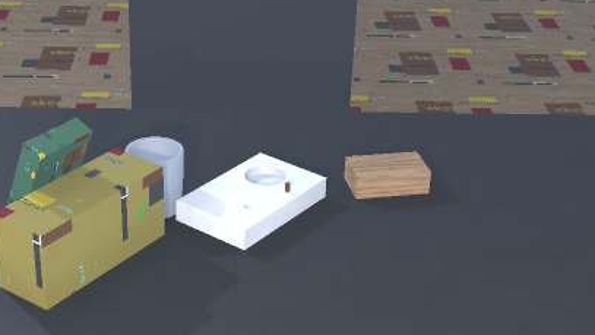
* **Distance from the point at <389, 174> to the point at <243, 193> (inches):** 5
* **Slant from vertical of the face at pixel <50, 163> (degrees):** 21
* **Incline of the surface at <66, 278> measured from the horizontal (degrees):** 90
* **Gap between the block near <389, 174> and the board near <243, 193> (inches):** 1
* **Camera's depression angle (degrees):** 28
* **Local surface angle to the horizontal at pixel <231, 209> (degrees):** 0
